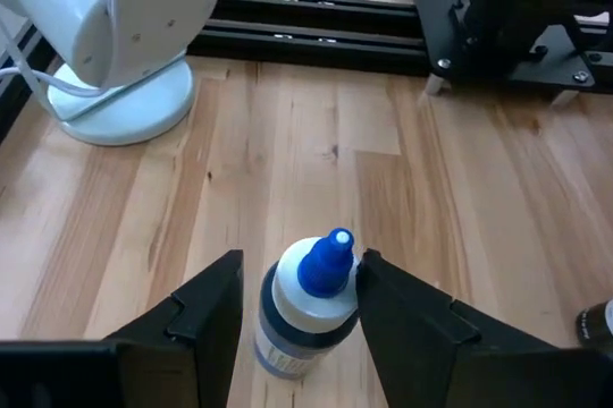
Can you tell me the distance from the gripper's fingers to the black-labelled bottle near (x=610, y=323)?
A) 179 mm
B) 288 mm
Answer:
A
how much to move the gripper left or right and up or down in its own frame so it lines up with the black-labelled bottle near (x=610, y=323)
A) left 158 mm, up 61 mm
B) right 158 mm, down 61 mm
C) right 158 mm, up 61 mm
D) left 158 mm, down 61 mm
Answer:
B
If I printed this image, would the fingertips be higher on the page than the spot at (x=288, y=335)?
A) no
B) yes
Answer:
B
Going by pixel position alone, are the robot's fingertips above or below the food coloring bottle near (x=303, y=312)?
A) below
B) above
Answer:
B
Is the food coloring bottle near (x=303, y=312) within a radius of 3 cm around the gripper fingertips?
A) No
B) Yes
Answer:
B
